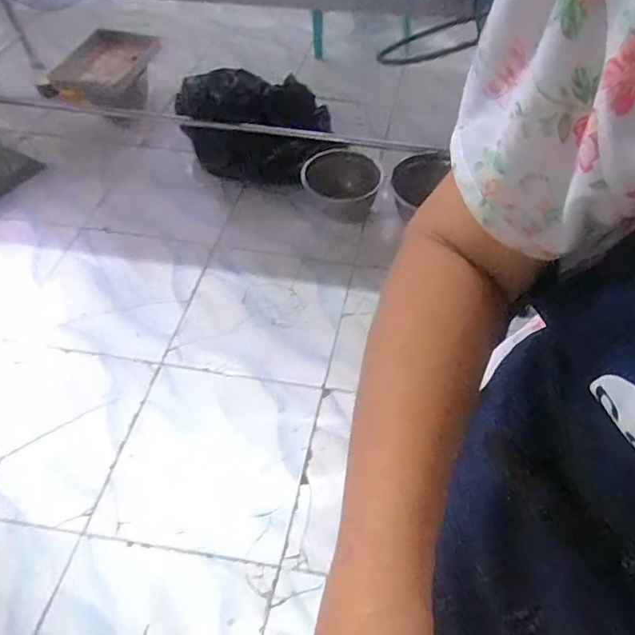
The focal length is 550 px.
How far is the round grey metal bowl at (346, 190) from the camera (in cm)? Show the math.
Opposite edges: (300, 177), (382, 177)
Actual size ≈ 24.1 cm
Size in pixels = 382 − 300 = 82 px
Depth = focal length × actual size ÷ size in pixels = 550 × 24.1 ÷ 82 = 161.6 cm
